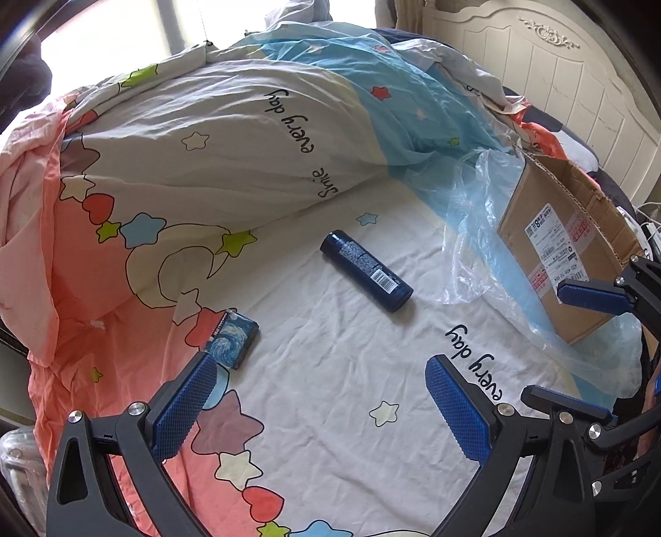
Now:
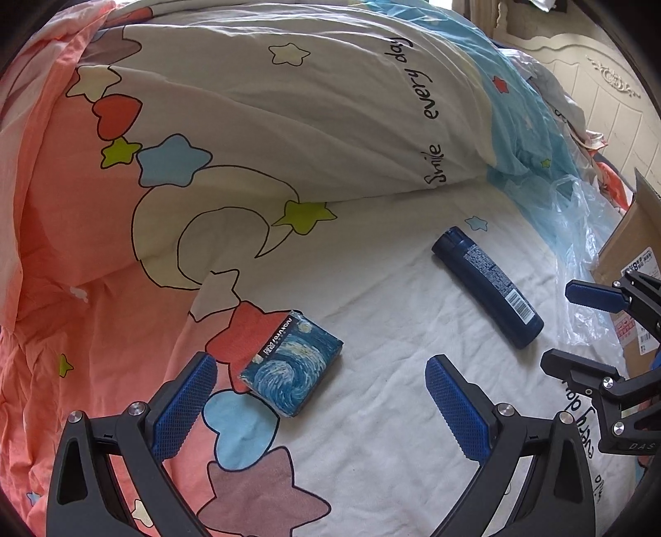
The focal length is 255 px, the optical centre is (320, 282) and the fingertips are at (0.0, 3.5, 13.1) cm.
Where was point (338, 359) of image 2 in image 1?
[257, 333]
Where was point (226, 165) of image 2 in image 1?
[176, 224]
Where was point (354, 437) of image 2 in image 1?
[271, 378]
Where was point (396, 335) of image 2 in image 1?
[293, 313]
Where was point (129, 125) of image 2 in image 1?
[110, 213]
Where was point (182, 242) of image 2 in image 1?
[160, 276]
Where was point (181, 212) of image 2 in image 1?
[156, 258]
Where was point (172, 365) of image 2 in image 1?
[166, 354]
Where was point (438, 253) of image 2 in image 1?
[326, 252]
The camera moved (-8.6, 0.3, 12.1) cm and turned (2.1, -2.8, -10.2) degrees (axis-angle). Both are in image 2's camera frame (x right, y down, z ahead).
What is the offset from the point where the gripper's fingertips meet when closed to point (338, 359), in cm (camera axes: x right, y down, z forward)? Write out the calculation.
In image 1: (257, 333)
Lens distortion: small
Corrected for the turn = (257, 333) rotated by (-2.1, 2.8, 10.2) degrees = (261, 331)
Parallax in x = 261 - 338 = -77 px
Pixels from centre = 261 - 320 = -59 px
Depth = (focal length * move right - pixels from centre * move ahead) / parallax = (255 * (-8.6) - (-59) * 12.1) / (-77) = (-2193 - (-713.9)) / (-77) = -1479.1 / (-77) = 19.2 cm
Right of the camera ~ 1.3 cm
Down from the camera ~ 6.0 cm
From the fingertips = (right, down, depth) - fingertips = (1.3, 6.0, 19.2) - (0.0, 3.5, 13.1) = (1.3, 2.5, 6.1) cm
Between the fingers? no
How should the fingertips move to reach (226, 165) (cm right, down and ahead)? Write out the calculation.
In image 1: (176, 224)
Lens distortion: large, but it mostly cancels out here
Corrected for the turn = (176, 224) rotated by (-2.1, 2.8, 10.2) degrees = (204, 212)
Parallax in y = 212 - 165 = 47 px
Pixels from centre = 212 - 282 = -70 px
Depth = (focal length * move down - pixels from centre * move ahead) / parallax = (255 * 0.3 - (-70) * 12.1) / 47 = (76.5 - (-847)) / 47 = 923.5 / 47 = 19.6 cm
Right of the camera ~ -8.3 cm
Down from the camera ~ -10.3 cm
From the fingertips = (right, down, depth) - fingertips = (-8.3, -10.3, 19.6) - (0.0, 3.5, 13.1) = (-8.3, -13.8, 6.5) cm
Between the fingers? no
